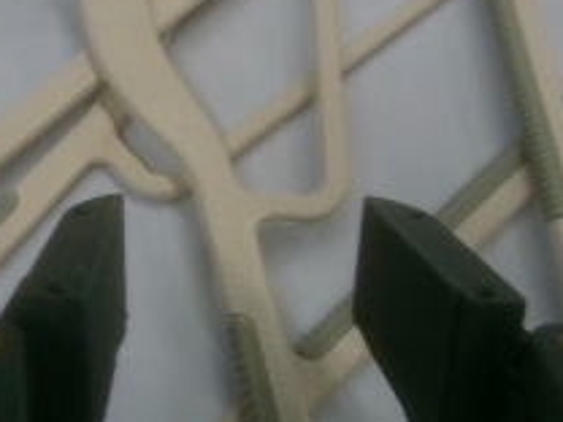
depth of the spot at (466, 250): 8.6 cm
depth of the spot at (79, 231): 8.5 cm
depth of the spot at (472, 201): 15.4 cm
depth of the spot at (477, 404): 7.7 cm
depth of the spot at (272, 334): 13.0 cm
